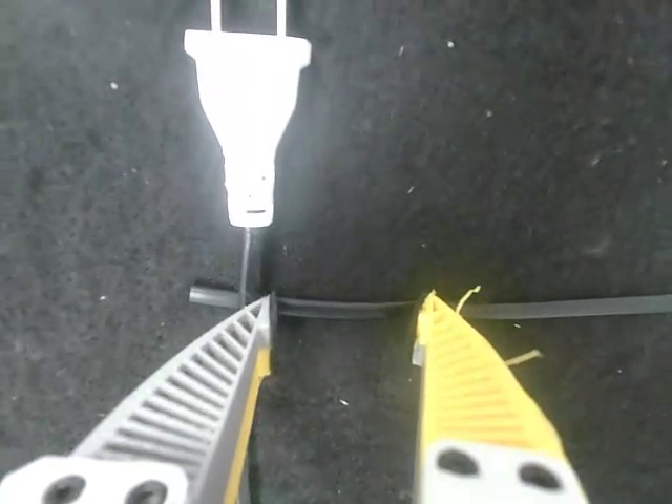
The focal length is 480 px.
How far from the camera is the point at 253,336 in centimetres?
10.4

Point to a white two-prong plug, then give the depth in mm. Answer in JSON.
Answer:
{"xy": [247, 117], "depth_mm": 95}

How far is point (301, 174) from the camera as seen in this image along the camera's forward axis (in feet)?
0.371

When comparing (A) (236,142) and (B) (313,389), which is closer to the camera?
(A) (236,142)

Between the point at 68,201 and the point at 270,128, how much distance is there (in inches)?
2.10

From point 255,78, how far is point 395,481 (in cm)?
11.6

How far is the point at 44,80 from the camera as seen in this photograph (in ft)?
0.346

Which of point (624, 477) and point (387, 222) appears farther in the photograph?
point (624, 477)

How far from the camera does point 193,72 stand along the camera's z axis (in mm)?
106

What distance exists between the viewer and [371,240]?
118 mm

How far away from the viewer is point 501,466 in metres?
0.074

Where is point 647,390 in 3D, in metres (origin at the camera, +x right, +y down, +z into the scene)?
(0.091, 0.041, 0.134)

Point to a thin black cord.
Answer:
[347,307]

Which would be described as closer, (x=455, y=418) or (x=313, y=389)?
(x=455, y=418)

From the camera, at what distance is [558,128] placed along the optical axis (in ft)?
0.370

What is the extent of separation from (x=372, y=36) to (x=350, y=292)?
2.38 inches

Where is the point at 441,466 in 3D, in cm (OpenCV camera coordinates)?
(1.9, 3.5, 7.7)

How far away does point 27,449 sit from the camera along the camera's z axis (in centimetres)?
13.2

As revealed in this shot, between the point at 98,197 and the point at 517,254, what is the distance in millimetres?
103
